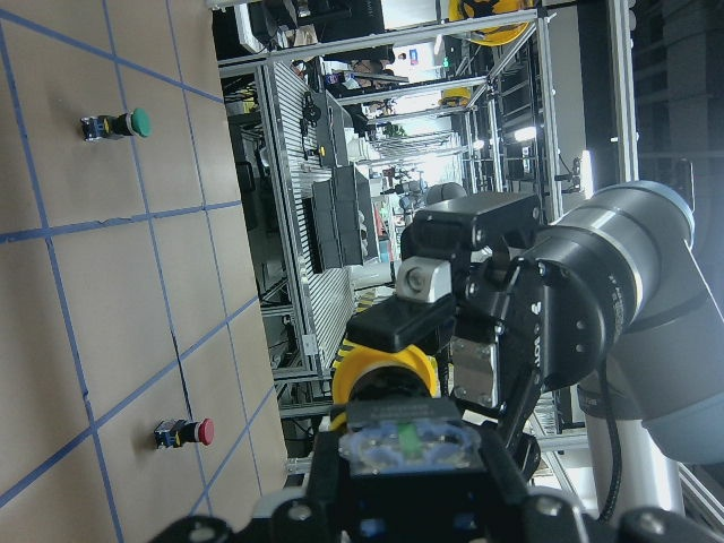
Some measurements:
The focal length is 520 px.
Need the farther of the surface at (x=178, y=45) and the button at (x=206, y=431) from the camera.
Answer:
surface at (x=178, y=45)
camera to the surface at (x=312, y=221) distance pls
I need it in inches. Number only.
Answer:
83.1
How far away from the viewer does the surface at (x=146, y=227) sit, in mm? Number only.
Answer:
823
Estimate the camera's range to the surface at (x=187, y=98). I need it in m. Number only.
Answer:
1.032
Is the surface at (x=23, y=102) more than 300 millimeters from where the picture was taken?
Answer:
yes
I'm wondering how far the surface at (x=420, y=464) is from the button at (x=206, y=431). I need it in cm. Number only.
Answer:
76.0
